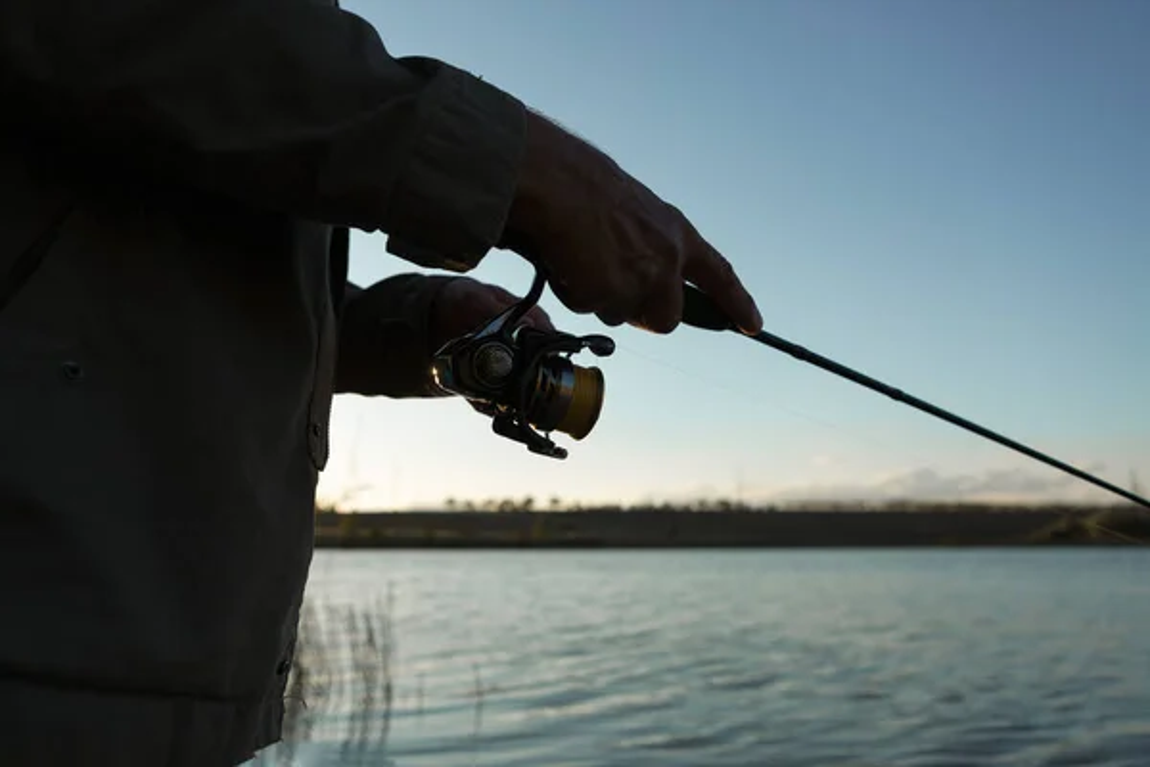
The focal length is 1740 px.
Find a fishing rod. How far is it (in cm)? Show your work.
Position in the image: (575, 392)
Edges: (432, 363), (1145, 501)
Size in the image = √((1145 - 432)² + (501 - 363)²) = 726 px
Physical size ≈ 47.0 cm
Depth = focal length × physical size / size in the image = 1740 × 47.0 / 726 = 112.6 cm
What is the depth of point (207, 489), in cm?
88.8
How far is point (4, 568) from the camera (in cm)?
83.0
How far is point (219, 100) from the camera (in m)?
0.864
